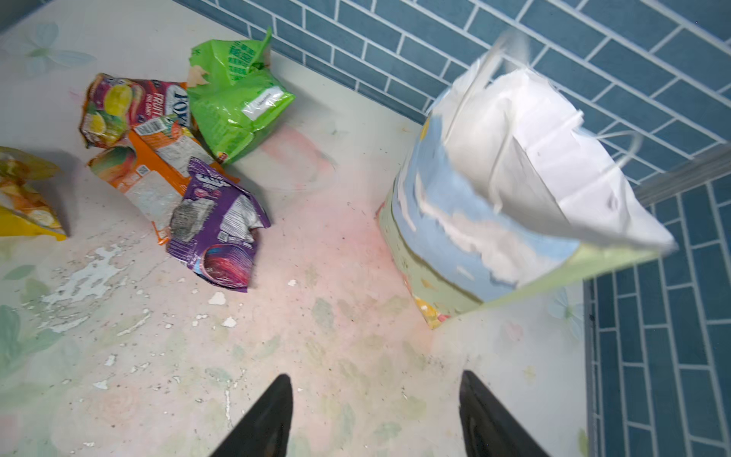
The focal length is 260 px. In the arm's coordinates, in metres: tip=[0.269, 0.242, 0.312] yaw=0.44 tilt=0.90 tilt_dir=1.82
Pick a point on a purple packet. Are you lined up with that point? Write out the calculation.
Purple packet: at (217, 214)
Going straight down, the gripper lands at: (322, 363)
Offset right in the image ≈ -0.160 m
Offset up in the image ≈ 0.174 m
Image right, in the arm's axes = (cos(yaw), sin(yaw)) = (cos(0.44), sin(0.44)) = (0.905, 0.426)
Image up, in the arm's axes = (-sin(yaw), cos(yaw)) = (-0.426, 0.905)
Move = offset right × image right + offset up × image up = -0.160 × (0.905, 0.426) + 0.174 × (-0.426, 0.905) = (-0.219, 0.089) m
New position = tip + move = (0.269, 0.242) + (-0.219, 0.089) = (0.050, 0.331) m
Length of the move = √((-0.219)² + 0.089²) = 0.236 m
Lined up (within 0.02 m)? 0.236 ≥ 0.02, so no
